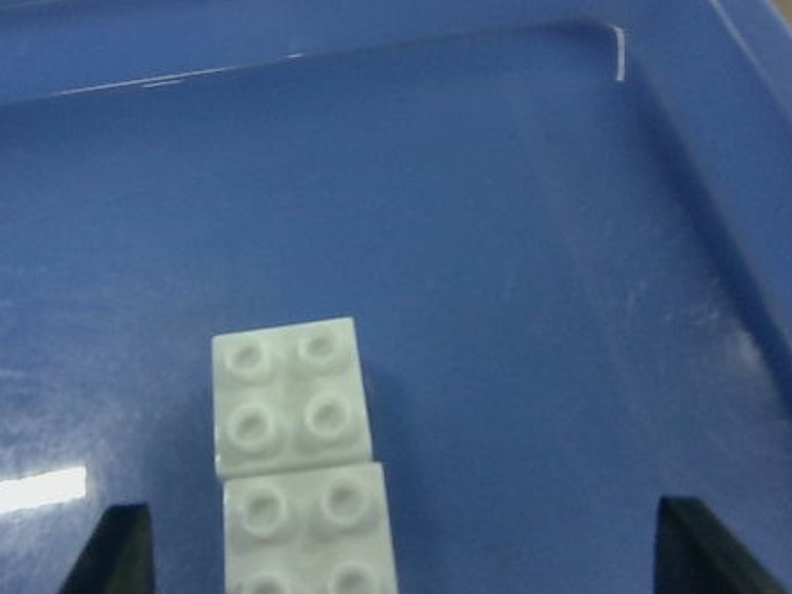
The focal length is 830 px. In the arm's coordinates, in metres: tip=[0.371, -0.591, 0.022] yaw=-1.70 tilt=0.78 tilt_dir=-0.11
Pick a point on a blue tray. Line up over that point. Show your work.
Blue tray: pixel (531, 137)
Where the gripper would land: (399, 520)
Gap right in the image ≈ 0.045 m
Gap up in the image ≈ 0.114 m
Image right, in the arm's axes = (cos(yaw), sin(yaw)) = (cos(-1.70), sin(-1.70)) = (-0.129, -0.992)
Image up, in the arm's axes = (-sin(yaw), cos(yaw)) = (0.992, -0.129)
Move = gap right × image right + gap up × image up = 0.045 × (-0.129, -0.992) + 0.114 × (0.992, -0.129) = (0.107, -0.059) m
Target = tip + move = (0.371, -0.591) + (0.107, -0.059) = (0.478, -0.650) m
Distance to move = √(0.107² + (-0.059)²) = 0.122 m
Lined up already (within 0.02 m)? 0.122 ≥ 0.02, so no
